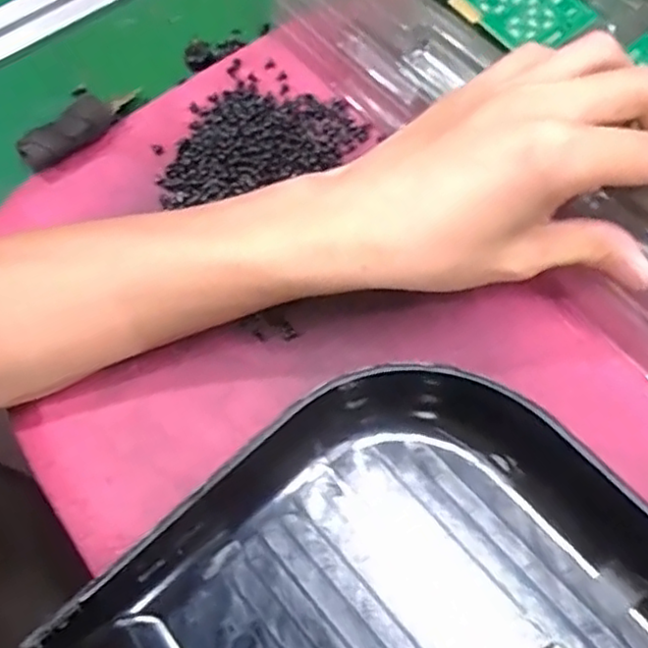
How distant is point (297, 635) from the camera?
0.874ft

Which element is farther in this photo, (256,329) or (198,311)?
(256,329)

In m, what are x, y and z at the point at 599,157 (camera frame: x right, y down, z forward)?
(0.090, -0.055, 0.226)

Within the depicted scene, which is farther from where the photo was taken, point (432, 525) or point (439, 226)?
point (432, 525)

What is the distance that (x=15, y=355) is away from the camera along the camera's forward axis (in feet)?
0.86

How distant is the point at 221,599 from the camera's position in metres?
0.27

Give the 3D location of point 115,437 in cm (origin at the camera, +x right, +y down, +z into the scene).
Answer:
(-8.9, 4.7, 29.3)

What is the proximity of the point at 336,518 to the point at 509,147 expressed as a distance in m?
0.16

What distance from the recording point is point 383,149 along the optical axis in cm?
26.7

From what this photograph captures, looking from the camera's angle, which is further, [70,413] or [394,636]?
[70,413]

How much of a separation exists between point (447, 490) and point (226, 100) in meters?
0.22

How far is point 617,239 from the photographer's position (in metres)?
0.27

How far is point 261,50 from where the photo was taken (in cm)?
37.3

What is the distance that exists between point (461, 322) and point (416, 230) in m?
0.09

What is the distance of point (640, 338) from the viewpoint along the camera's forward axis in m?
0.32

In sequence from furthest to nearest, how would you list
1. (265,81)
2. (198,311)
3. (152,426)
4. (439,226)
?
(265,81) > (152,426) > (198,311) > (439,226)

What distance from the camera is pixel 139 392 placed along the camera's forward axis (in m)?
0.30

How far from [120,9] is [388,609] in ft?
1.16

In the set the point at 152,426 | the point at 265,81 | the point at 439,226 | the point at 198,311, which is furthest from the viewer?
the point at 265,81

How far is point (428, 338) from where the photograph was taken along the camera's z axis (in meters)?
0.31

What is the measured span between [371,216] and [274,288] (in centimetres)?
4.6

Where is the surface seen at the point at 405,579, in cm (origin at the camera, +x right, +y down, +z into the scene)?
(3.1, 9.7, 27.7)

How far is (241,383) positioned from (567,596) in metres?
0.15
